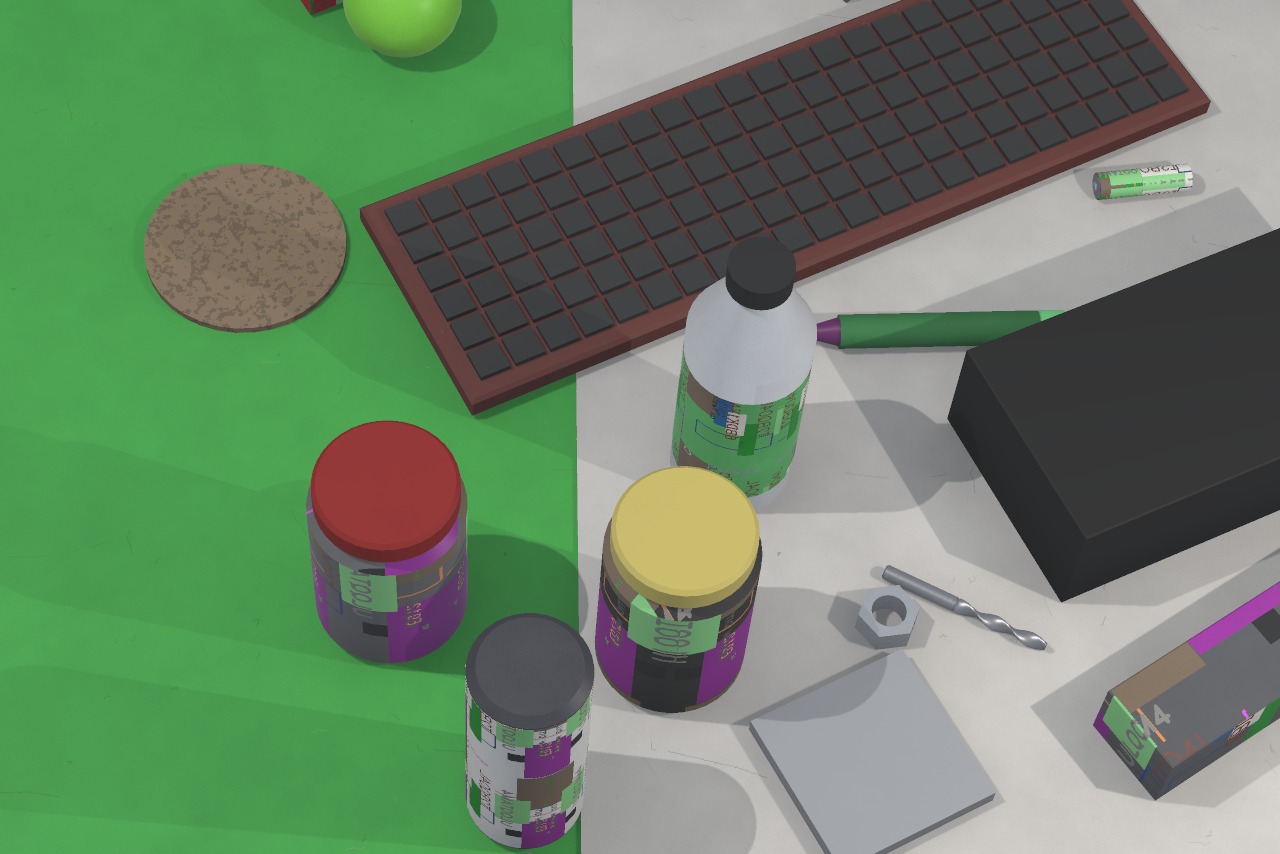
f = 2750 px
From the tile located at 871,759 to the marker located at 925,328 it is 0.23 m.
The real-world distance between the jar located at 388,541 and the battery located at 1142,181 is approximately 0.48 m.
The distance of the spot at pixel 1233,363 from the spot at pixel 122,125 is about 0.58 m.
Looking at the battery located at 1142,181 and the spot at pixel 716,670, the camera sits closer to the spot at pixel 716,670.
